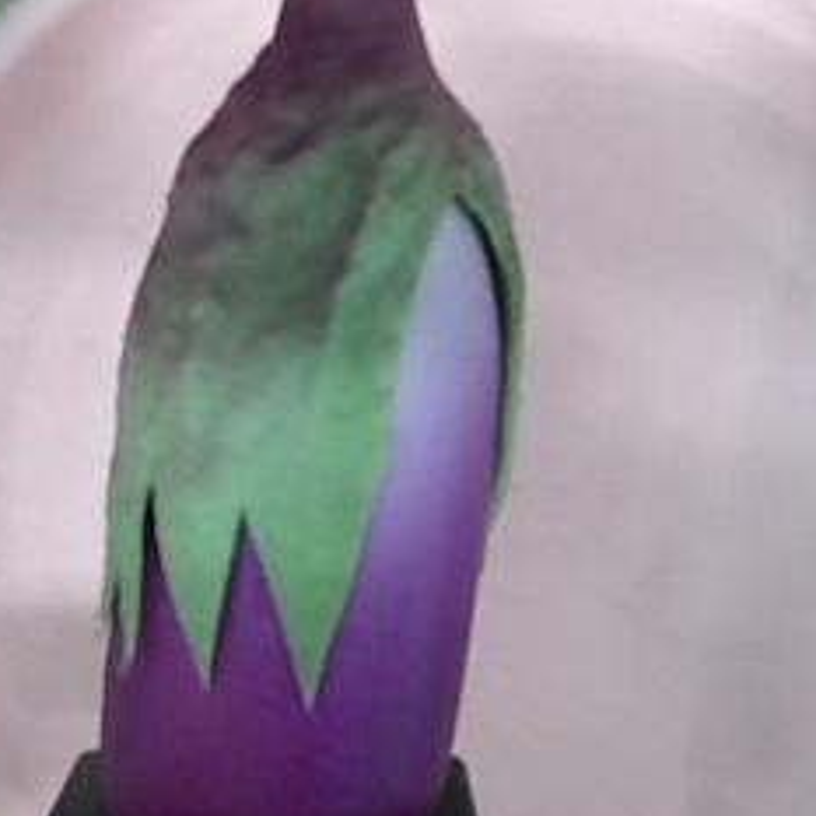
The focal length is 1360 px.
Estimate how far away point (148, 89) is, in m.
0.18
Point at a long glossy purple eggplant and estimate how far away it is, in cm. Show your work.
Position in the image: (323, 337)
Edge pixels: (112, 487), (485, 527)
Size in pixels = sqrt((485 - 112)^2 + (527 - 487)^2) = 375 px
True size: about 3.0 cm
Depth = focal length * true size / size in pixels = 1360 * 3.0 / 375 = 10.9 cm
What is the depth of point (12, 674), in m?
0.20
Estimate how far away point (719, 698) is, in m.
0.21
